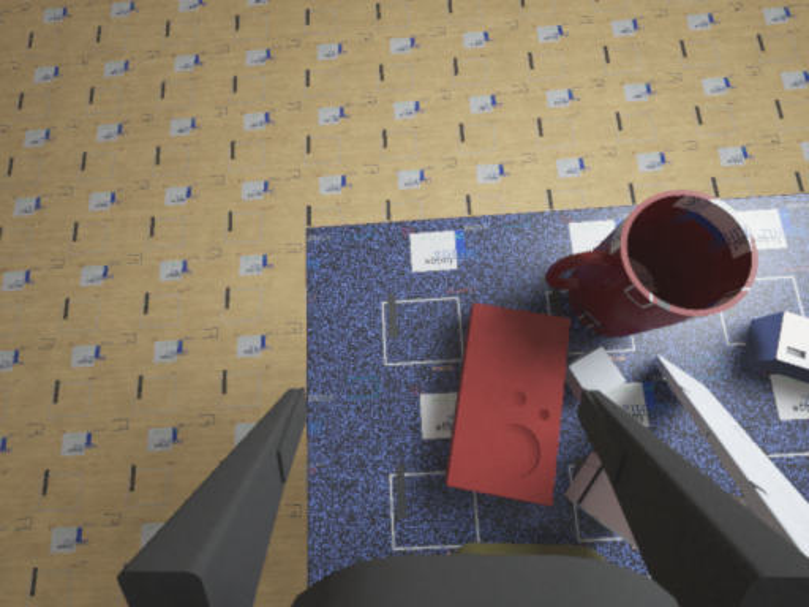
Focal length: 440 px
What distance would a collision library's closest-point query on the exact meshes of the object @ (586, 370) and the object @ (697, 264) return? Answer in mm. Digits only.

18

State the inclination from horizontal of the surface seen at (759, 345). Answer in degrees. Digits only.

90

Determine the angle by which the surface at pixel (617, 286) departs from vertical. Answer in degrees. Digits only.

1

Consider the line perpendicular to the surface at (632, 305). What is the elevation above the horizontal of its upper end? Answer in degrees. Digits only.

1

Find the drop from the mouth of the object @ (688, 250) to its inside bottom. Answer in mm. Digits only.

111

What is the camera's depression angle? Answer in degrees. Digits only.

77

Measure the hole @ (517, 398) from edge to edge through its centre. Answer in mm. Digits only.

12

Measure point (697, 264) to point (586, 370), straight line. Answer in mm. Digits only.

115

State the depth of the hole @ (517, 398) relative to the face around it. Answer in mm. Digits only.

3

